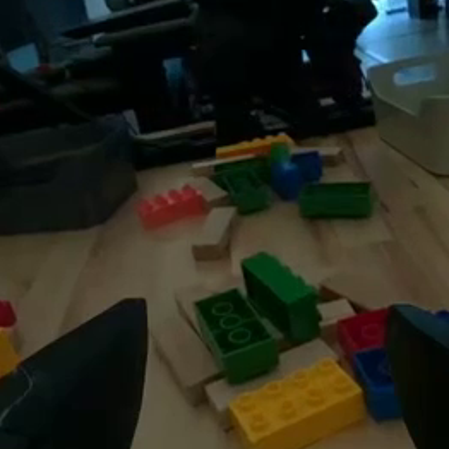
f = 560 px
The green brick at (240, 343) is roughly 1.3 inches across.
